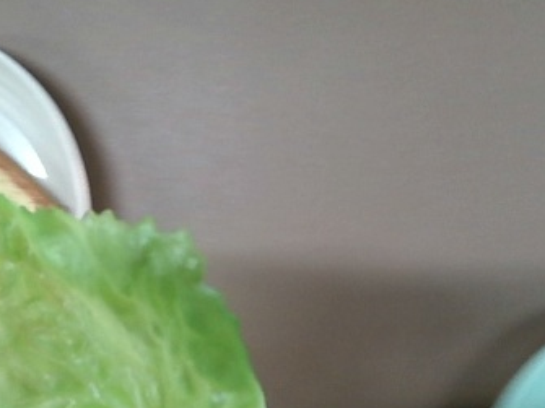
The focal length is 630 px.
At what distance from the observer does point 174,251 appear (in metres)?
0.151

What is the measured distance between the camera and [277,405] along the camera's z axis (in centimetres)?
32.5

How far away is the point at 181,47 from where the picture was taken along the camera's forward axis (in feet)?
1.090

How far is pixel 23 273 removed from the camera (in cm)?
15.2

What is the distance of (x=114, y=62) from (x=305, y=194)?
0.399 feet

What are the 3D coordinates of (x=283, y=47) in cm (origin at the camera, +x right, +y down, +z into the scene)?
(0.4, -7.7, 32.9)

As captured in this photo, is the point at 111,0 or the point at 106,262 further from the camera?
the point at 111,0

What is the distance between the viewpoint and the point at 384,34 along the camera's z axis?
0.326 metres

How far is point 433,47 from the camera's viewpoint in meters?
0.325

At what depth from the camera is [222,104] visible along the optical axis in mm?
330

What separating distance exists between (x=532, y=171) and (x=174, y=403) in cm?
23.6

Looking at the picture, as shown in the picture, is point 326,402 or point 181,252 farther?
point 326,402

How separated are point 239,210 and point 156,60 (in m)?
0.089

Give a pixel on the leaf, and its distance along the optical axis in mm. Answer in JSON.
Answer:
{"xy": [36, 381], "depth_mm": 151}

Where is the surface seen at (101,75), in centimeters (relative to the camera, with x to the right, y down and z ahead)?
(-9.1, -6.8, 33.4)

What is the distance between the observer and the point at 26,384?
151mm

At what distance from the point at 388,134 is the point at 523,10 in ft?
0.268
